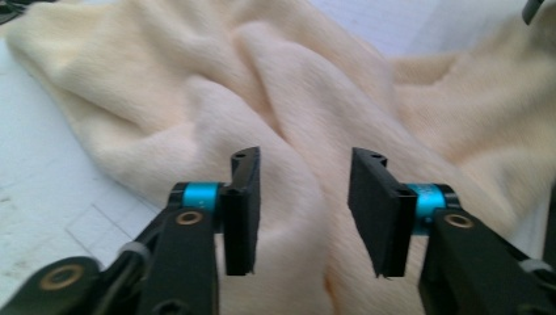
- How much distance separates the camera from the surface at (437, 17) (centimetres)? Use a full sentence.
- In camera coordinates, the surface at (437, 17) has a depth of 31.2cm.
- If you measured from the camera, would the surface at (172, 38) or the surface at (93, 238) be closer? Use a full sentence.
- Comparing the surface at (172, 38) with the surface at (93, 238), the nearer to the camera is the surface at (93, 238).
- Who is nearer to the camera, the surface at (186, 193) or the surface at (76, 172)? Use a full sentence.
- Checking the surface at (186, 193) against the surface at (76, 172), the one with less depth is the surface at (186, 193).
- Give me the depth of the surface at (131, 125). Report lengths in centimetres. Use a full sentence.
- In this image, the depth of the surface at (131, 125) is roughly 22.4cm.
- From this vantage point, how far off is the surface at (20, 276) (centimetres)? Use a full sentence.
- The distance between the lens and the surface at (20, 276) is 16.0cm.
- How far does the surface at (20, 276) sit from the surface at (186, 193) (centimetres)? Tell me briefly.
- Straight-line distance, the surface at (186, 193) to the surface at (20, 276): 15.4cm.
